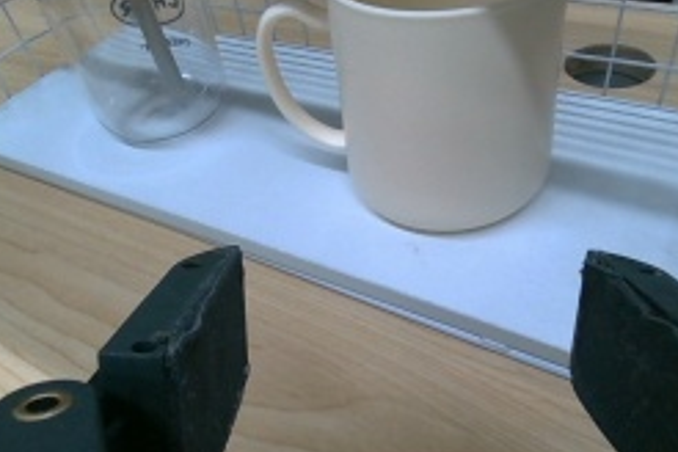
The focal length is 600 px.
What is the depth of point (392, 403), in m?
0.211
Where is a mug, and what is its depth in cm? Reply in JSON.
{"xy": [442, 15], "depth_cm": 17.4}
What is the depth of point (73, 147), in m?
0.321
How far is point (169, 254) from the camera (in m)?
0.279
